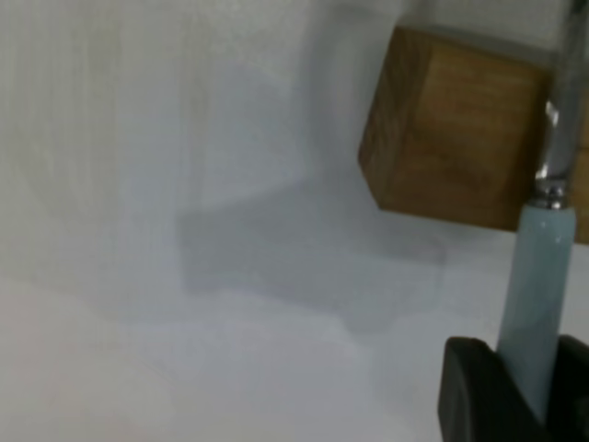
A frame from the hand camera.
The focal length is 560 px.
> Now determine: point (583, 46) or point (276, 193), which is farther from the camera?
Point (276, 193)
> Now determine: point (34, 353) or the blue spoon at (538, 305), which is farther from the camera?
Point (34, 353)
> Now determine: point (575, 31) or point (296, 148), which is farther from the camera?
Point (296, 148)
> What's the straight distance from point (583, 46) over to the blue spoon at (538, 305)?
2.0 inches
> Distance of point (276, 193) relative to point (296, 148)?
0.5 inches
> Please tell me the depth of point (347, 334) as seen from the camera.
6.4 inches
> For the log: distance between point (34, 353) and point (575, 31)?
6.1 inches
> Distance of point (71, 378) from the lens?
6.4 inches
